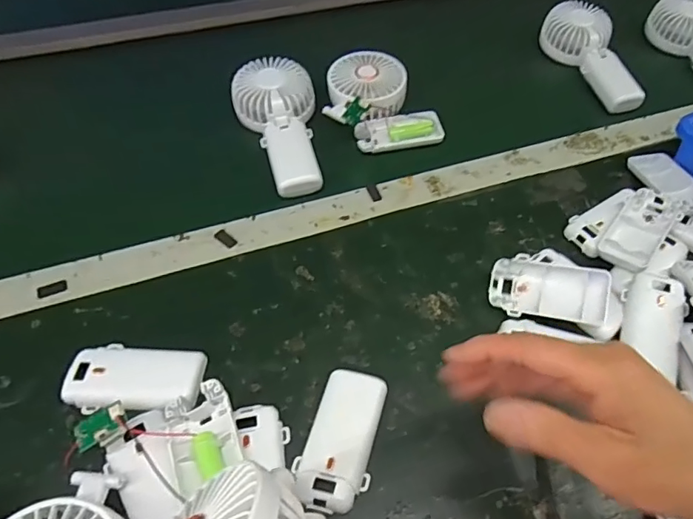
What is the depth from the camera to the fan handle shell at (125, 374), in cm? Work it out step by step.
Edge pixels: (62, 381), (205, 371)
True size across the view ≈ 10.4 cm
Size in the image = √((205 − 62)² + (381 − 371)²) = 143 px
Focal length ≈ 500 px
Depth = focal length × true size / size in the image = 500 × 10.4 / 143 = 36.4 cm
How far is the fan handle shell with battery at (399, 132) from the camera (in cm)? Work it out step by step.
Edge pixels: (357, 139), (442, 125)
True size across the view ≈ 9.6 cm
Size in the image = √((442 − 357)² + (139 − 125)²) = 86 px
Depth = focal length × true size / size in the image = 500 × 9.6 / 86 = 55.8 cm
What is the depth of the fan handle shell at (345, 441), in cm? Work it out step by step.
Edge pixels: (356, 371), (321, 512)
True size across the view ≈ 10.2 cm
Size in the image = √((356 − 321)² + (512 − 371)²) = 145 px
Depth = focal length × true size / size in the image = 500 × 10.2 / 145 = 35.2 cm
